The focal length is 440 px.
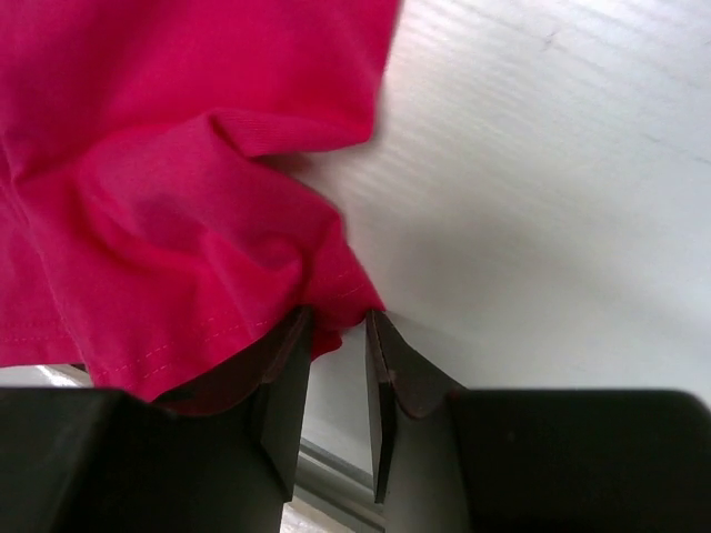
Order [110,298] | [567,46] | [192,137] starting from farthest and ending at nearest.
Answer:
1. [110,298]
2. [192,137]
3. [567,46]

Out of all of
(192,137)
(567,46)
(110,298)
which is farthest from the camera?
(110,298)

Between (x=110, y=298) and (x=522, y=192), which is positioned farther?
(x=110, y=298)

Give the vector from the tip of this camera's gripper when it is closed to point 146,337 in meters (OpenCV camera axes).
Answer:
(-0.069, 0.006, 0.005)

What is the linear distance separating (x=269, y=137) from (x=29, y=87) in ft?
0.250

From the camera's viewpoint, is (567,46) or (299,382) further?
(299,382)

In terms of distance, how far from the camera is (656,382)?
0.132 metres

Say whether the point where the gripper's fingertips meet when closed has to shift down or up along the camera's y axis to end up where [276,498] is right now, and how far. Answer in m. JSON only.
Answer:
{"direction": "down", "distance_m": 0.032}

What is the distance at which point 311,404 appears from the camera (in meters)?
0.175

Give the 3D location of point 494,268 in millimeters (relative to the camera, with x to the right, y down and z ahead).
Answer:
(42, -2, 132)

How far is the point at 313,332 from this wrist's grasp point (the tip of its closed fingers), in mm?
11

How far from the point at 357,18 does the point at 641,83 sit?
73 millimetres

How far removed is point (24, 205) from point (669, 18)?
194 mm

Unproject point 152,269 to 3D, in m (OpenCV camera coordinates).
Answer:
(-0.071, -0.001, 0.151)

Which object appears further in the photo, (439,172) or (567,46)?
(439,172)

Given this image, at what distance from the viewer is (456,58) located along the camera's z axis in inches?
4.47

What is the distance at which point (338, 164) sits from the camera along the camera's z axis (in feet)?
0.439

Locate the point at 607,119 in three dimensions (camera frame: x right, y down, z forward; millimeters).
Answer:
(64, -39, 109)

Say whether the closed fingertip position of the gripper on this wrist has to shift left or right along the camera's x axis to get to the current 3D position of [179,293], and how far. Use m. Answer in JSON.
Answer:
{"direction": "left", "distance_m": 0.056}

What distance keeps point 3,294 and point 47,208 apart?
60mm

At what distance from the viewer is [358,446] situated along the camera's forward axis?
17.7 cm

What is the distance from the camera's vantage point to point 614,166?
0.113 meters

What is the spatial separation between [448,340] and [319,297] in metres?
0.046

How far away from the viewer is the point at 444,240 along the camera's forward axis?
0.133 metres

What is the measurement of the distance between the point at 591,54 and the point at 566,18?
11 millimetres

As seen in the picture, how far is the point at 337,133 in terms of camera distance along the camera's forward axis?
0.123m

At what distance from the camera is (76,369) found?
0.661 ft
